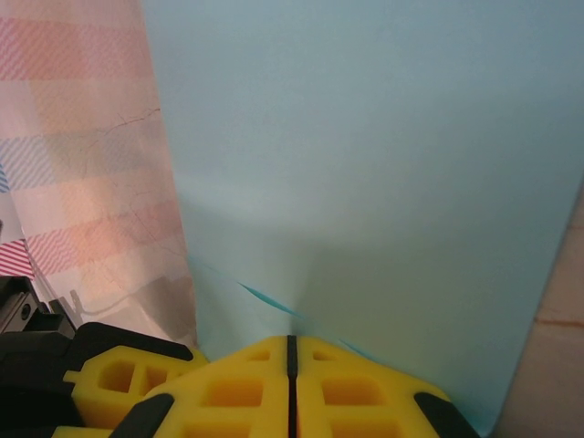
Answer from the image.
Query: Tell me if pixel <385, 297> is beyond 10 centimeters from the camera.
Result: No.
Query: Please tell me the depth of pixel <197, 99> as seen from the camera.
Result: 9.0 centimeters.
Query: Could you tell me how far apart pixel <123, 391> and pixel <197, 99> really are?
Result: 9.6 centimeters.
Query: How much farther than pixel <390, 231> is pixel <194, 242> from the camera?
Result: 5.2 centimeters.
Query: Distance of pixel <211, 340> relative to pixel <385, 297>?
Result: 8.3 centimeters.
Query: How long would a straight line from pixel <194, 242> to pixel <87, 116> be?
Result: 10.6 centimeters.
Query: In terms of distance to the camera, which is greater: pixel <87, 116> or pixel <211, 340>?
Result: Pixel <87, 116>.
